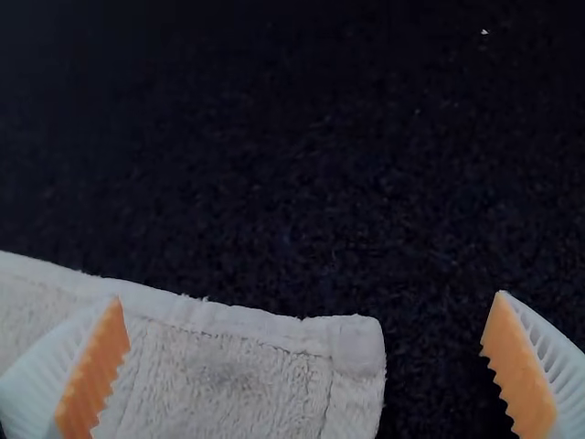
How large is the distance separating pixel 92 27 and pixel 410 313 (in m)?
0.23

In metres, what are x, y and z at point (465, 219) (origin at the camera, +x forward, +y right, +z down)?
(0.128, 0.044, -0.002)

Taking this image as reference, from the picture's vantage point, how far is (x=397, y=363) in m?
0.12

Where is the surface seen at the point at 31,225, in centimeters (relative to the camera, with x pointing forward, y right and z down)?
(17.6, -10.7, -0.1)

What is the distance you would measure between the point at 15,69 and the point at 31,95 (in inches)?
2.00

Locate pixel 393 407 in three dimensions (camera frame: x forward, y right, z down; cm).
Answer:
(11.0, 2.2, 4.2)

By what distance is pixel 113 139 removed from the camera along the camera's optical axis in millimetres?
184

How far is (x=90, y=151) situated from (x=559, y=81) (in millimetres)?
177

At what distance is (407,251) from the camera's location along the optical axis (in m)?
0.13

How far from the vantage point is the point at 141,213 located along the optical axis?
0.16 meters

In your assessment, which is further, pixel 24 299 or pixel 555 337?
pixel 24 299

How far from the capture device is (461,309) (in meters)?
0.12

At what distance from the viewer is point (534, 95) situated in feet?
0.46

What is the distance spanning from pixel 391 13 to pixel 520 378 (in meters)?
0.14

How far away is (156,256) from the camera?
0.15 m

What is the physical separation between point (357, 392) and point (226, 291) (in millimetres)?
48

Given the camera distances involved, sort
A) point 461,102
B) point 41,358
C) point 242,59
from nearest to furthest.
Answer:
point 41,358 → point 461,102 → point 242,59

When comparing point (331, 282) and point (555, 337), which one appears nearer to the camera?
point (555, 337)

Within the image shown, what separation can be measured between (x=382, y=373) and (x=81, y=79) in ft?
0.64

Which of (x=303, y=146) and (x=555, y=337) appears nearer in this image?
(x=555, y=337)

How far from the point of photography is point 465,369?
11.0cm

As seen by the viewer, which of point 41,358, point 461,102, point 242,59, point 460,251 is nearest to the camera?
point 41,358

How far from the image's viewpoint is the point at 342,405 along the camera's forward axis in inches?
4.36
